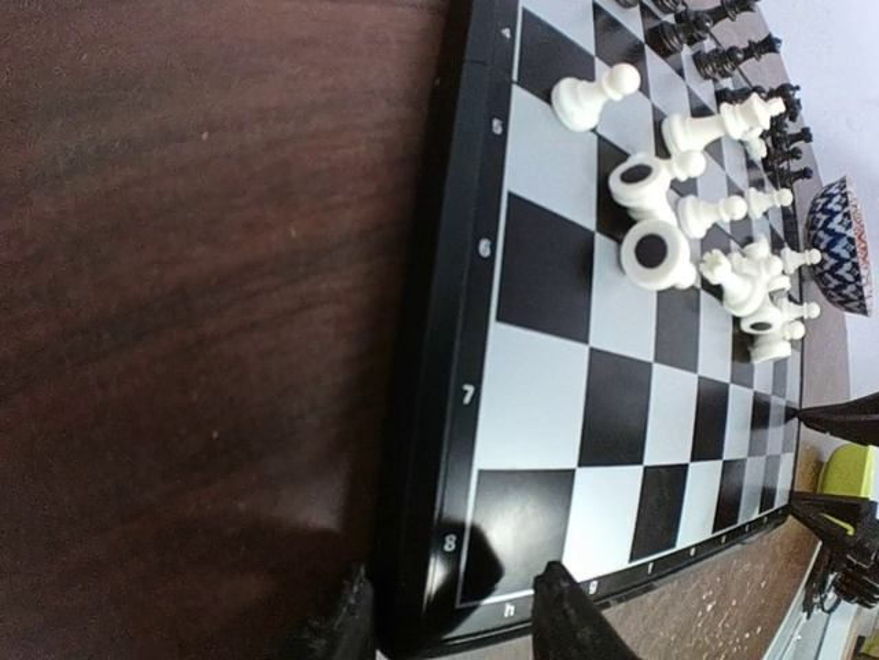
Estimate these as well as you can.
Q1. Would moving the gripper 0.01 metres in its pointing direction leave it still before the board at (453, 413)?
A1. Yes

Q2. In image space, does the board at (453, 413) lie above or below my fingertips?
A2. Above

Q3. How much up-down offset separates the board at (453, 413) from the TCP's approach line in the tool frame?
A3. Up: 0.033 metres

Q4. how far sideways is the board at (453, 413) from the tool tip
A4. Left: 0.001 metres

